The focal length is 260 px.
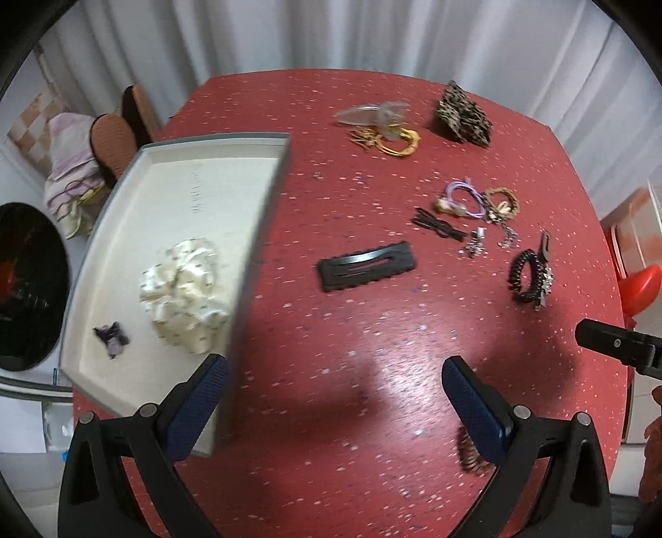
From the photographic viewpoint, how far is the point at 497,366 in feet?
0.599

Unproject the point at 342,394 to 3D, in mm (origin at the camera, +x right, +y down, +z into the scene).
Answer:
(9, 83, 175)

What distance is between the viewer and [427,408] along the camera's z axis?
0.171 metres

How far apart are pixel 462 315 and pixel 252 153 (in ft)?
0.866

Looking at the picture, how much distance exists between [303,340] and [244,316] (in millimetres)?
49

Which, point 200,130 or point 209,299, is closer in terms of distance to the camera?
point 209,299

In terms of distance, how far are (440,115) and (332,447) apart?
0.372 metres

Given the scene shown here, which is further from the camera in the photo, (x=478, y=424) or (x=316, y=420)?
(x=316, y=420)

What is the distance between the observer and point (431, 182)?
244 millimetres

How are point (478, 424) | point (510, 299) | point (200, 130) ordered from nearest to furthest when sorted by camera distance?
point (478, 424) → point (510, 299) → point (200, 130)

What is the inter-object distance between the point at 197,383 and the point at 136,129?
0.626 metres

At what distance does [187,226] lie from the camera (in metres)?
0.214

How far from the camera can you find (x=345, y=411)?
6.71 inches

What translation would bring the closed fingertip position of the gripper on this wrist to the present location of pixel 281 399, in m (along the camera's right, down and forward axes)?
(-0.035, 0.052, 0.041)

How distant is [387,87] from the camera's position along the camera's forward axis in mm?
318

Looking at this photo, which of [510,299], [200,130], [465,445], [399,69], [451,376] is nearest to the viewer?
[451,376]

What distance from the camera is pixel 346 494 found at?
0.146 meters

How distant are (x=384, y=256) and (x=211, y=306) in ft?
0.460

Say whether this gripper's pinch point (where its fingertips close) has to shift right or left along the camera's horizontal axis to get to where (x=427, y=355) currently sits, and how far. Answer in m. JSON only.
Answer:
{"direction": "right", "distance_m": 0.077}

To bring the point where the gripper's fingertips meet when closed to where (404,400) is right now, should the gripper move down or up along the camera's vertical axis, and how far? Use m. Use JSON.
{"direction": "down", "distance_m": 0.056}

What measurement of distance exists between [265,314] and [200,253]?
7.5 centimetres

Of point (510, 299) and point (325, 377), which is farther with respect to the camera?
point (510, 299)

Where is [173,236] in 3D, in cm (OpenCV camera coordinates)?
(-15.1, -4.4, 21.0)

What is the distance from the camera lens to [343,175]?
0.793 ft

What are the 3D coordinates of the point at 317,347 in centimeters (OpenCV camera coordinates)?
(-0.9, 4.9, 18.6)

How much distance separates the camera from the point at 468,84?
0.350m

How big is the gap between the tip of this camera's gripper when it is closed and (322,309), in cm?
6.7
